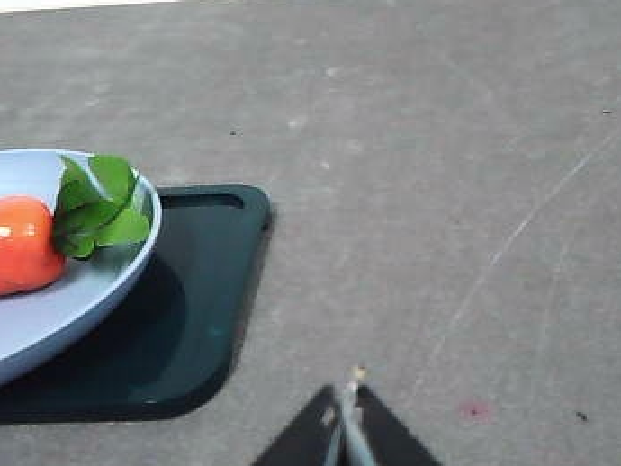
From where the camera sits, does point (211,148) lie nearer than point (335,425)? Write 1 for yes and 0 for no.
0
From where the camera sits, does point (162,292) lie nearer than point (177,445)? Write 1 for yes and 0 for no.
0
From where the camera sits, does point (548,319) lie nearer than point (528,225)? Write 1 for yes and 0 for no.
1
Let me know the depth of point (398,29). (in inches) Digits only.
25.0
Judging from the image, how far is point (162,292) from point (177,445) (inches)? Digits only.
3.5
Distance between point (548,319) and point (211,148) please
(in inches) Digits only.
9.6
